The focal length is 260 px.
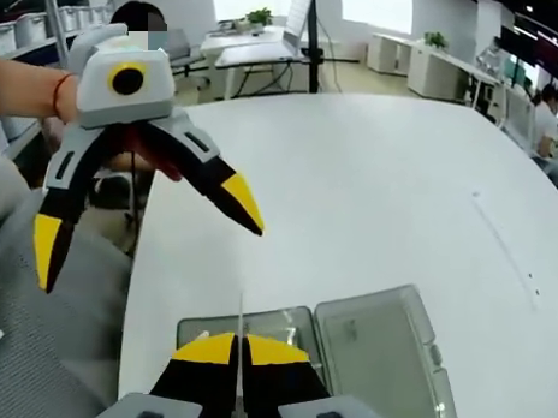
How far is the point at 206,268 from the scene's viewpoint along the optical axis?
11.28 inches

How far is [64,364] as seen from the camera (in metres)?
0.146

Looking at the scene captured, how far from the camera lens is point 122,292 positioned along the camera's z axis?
0.259 meters

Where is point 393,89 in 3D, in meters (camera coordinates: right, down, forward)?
(1.767, -1.770, 3.228)

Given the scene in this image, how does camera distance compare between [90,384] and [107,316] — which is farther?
[107,316]

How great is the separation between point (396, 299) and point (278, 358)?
0.193m

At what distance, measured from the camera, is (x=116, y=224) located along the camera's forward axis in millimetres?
1019

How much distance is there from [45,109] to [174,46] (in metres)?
3.800

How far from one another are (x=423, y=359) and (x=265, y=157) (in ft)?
1.293

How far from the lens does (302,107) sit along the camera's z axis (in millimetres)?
632

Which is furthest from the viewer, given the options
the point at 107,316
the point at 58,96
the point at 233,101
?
the point at 233,101

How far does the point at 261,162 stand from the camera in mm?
442

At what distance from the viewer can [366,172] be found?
42.6 cm

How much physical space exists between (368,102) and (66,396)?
2.898 feet

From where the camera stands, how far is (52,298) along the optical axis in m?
0.167

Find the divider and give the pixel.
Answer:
[239,310]

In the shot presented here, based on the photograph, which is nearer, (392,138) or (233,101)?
(392,138)

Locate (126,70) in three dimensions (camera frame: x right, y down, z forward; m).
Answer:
(-0.096, -0.095, 0.127)
